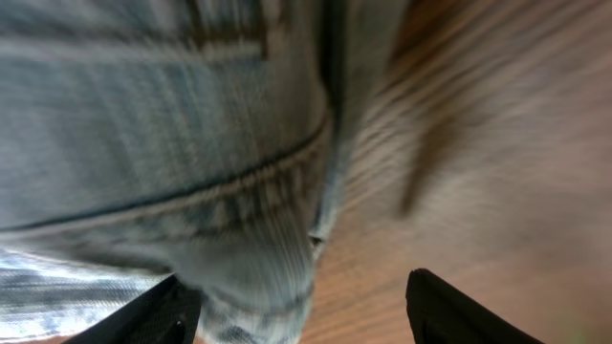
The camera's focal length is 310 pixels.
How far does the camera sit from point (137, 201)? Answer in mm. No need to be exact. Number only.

93

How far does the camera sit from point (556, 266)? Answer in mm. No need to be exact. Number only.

109

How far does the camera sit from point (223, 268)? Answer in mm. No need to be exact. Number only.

103

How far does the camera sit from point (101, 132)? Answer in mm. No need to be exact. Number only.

81

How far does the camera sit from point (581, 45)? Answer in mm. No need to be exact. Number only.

66

